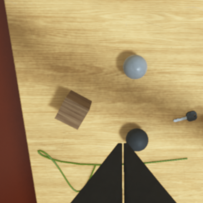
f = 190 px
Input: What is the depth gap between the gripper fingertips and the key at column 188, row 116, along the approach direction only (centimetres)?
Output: Estimated 23.5 centimetres.
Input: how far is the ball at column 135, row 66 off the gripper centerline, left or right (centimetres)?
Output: I'd say 2.0 centimetres right.
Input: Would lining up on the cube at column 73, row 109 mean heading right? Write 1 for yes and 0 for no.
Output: 0
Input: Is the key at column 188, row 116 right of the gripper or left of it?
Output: Going by the photo, right.
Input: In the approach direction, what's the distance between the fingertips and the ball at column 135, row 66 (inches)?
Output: It's 7.7 inches.
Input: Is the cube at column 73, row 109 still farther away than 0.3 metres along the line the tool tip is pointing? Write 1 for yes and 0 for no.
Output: 0
